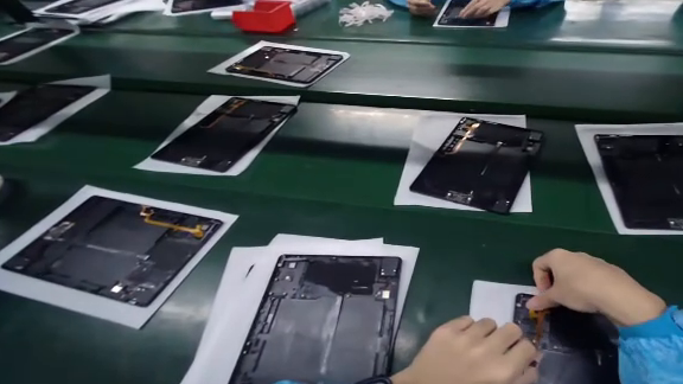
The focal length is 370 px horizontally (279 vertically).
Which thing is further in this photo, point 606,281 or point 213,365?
point 213,365

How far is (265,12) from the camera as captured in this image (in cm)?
94.7

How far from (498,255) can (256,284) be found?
297 mm

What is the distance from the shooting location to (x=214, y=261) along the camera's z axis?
540 millimetres

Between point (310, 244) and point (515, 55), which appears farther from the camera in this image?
point (515, 55)

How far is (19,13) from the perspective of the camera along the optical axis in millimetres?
1186

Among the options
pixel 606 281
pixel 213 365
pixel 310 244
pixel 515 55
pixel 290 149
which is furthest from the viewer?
pixel 515 55

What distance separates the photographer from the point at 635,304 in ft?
0.860

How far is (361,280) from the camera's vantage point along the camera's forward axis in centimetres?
44.9

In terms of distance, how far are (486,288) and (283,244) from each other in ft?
0.891

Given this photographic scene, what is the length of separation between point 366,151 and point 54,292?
0.461 m

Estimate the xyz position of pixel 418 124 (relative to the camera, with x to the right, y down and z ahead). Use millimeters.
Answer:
(141, -161, 642)

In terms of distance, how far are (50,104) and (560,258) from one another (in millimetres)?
1036

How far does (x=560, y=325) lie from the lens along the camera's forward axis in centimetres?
36.4

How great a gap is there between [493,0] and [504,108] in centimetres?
48.4

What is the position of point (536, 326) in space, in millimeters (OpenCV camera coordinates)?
(204, 189, 359)

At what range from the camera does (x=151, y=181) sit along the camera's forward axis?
2.242 ft

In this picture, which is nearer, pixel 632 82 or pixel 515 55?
pixel 632 82

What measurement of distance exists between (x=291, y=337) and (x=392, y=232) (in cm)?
19.0

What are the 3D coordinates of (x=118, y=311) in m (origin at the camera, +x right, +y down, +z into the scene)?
(-0.249, 0.184, 0.525)

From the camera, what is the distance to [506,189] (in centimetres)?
49.6

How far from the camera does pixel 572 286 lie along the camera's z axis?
0.303 metres

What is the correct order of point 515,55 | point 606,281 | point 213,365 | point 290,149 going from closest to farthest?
point 606,281
point 213,365
point 290,149
point 515,55
